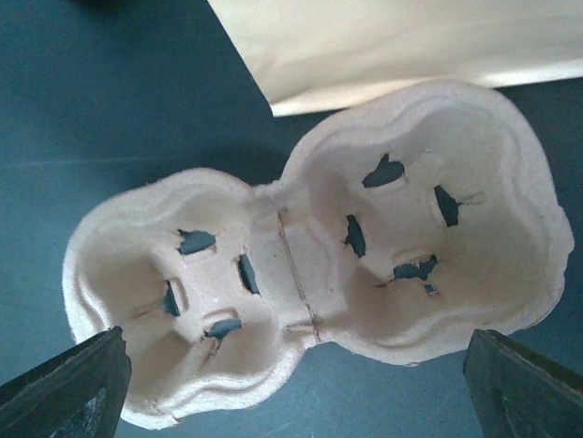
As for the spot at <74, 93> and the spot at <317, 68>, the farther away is the spot at <74, 93>.
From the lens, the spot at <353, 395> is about 191 millimeters away.
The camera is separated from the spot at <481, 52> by 184 millimeters.
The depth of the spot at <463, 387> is 184 millimeters.
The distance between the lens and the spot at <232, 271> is 198 millimeters.
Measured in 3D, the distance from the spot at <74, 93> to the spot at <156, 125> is 56 millimeters.
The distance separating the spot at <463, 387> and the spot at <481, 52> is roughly 169 millimeters.
